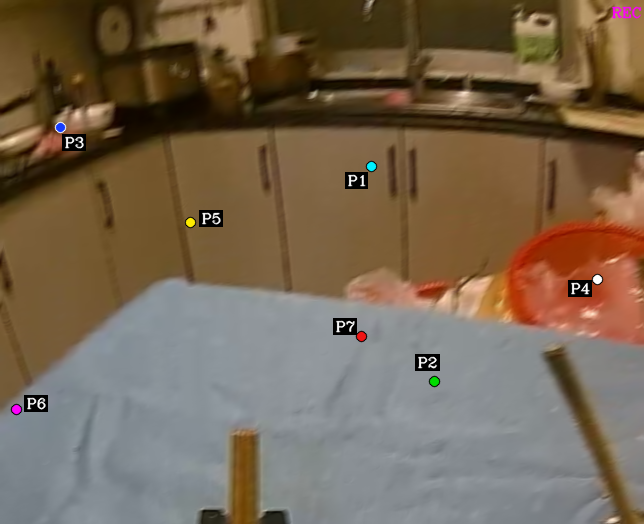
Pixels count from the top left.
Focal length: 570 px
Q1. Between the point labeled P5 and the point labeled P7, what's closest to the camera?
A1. point labeled P7

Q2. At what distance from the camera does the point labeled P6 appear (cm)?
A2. 44.7

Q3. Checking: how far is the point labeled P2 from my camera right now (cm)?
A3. 47.1

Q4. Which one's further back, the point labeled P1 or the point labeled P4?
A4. point labeled P1

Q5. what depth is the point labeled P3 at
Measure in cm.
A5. 151.8

